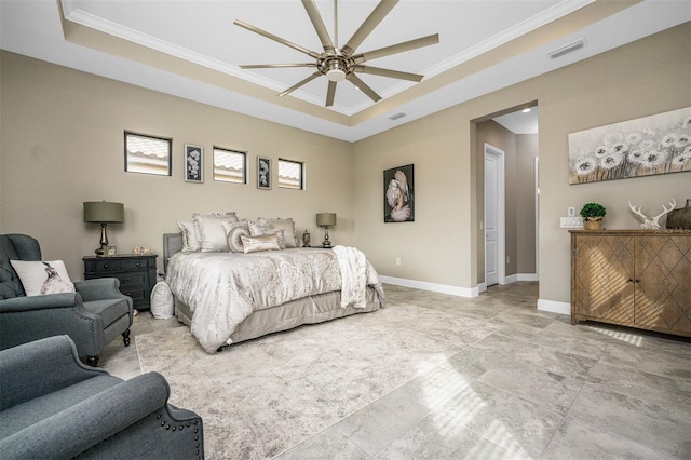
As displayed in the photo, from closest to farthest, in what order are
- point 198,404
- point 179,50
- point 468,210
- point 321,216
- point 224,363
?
point 198,404 → point 224,363 → point 179,50 → point 468,210 → point 321,216

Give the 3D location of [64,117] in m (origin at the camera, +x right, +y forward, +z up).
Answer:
(-3.34, 3.54, 1.34)

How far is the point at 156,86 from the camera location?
404cm

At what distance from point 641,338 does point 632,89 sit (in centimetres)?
253

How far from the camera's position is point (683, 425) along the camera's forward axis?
61.1 inches

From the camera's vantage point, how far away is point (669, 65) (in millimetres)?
2920

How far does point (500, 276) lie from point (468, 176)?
2358 mm

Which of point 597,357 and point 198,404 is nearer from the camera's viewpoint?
point 198,404

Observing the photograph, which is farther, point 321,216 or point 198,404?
point 321,216

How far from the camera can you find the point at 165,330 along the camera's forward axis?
3.08 metres

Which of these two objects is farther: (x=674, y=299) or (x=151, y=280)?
(x=151, y=280)

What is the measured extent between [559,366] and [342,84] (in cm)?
429

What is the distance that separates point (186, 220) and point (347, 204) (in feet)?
10.6

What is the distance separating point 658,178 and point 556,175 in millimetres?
880

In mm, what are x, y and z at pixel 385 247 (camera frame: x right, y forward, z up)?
(806, 5934, -355)

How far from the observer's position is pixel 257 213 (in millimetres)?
5137

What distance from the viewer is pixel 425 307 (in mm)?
3990

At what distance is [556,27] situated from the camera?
3.09m

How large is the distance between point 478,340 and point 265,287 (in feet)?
6.76

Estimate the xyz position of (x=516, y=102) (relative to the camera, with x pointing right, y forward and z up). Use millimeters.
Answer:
(2304, 4012, 1723)

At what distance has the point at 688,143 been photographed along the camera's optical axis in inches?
110

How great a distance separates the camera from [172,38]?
347cm

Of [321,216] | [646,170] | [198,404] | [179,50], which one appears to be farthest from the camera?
[321,216]
